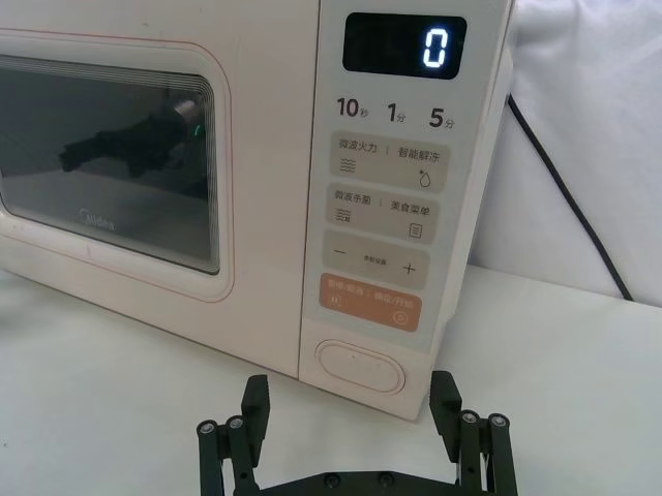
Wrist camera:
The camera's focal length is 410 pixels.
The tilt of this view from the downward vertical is 68 deg.
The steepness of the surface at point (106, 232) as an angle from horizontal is 89 deg.
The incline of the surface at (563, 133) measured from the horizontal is 83 deg.
